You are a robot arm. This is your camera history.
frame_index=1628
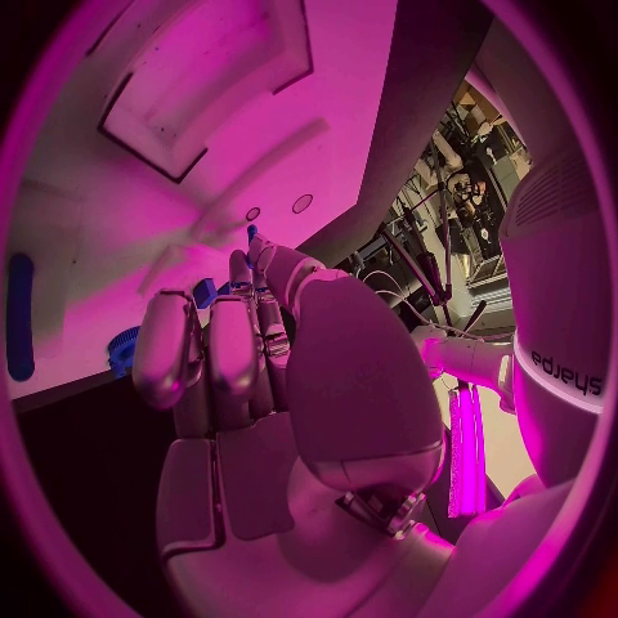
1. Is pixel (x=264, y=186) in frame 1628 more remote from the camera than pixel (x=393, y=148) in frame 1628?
no
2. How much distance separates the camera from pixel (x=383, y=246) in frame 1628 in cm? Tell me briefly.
Pixel (x=383, y=246) in frame 1628 is at a depth of 135.6 centimetres.
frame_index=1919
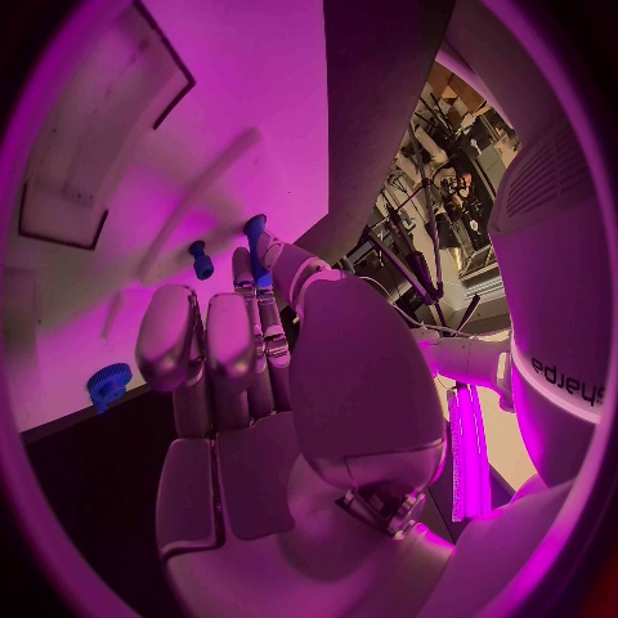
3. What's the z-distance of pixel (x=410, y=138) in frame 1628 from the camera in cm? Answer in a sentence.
Pixel (x=410, y=138) in frame 1628 appears at a camera distance of 15.3 centimetres.
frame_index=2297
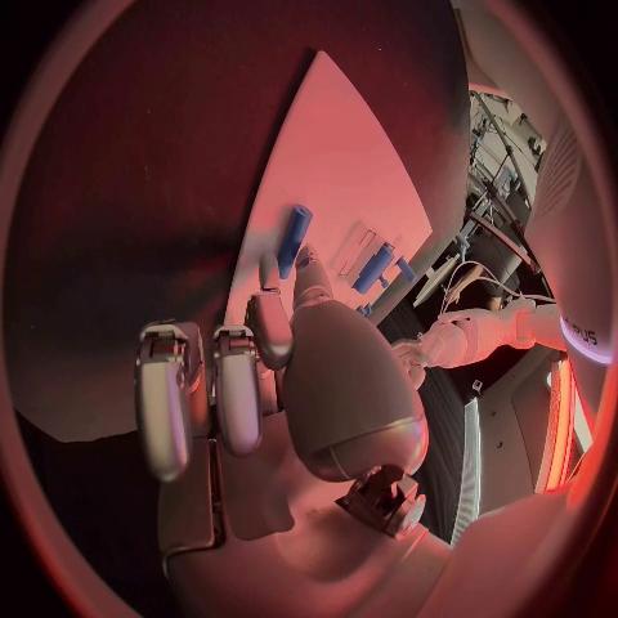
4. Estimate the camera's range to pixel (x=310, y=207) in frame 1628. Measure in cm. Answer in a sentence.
From where the picture was taken, pixel (x=310, y=207) in frame 1628 is about 17.5 centimetres away.
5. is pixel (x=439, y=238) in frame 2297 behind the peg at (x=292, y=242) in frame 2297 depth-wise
yes
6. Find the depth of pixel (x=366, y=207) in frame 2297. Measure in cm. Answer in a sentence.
Looking through the camera, pixel (x=366, y=207) in frame 2297 is about 15.3 centimetres away.
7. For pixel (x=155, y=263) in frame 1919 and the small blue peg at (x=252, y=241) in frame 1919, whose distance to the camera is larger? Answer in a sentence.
Of pixel (x=155, y=263) in frame 1919 and the small blue peg at (x=252, y=241) in frame 1919, the one with the larger depth is the small blue peg at (x=252, y=241) in frame 1919.
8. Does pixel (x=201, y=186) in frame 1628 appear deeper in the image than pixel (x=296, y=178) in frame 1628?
no
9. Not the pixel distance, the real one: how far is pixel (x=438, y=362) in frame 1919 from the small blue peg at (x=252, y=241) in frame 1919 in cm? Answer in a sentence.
The vector from pixel (x=438, y=362) in frame 1919 to the small blue peg at (x=252, y=241) in frame 1919 has a length of 47.7 centimetres.
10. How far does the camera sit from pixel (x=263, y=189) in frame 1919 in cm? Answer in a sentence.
Measured from the camera, pixel (x=263, y=189) in frame 1919 is 11.8 centimetres away.
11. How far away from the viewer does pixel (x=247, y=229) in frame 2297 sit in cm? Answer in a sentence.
The distance from the camera to pixel (x=247, y=229) in frame 2297 is 10.6 centimetres.
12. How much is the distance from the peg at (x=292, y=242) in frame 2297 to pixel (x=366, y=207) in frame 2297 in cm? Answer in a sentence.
The peg at (x=292, y=242) in frame 2297 and pixel (x=366, y=207) in frame 2297 are 8.6 centimetres apart.
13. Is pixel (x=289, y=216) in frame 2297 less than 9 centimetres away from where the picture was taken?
no
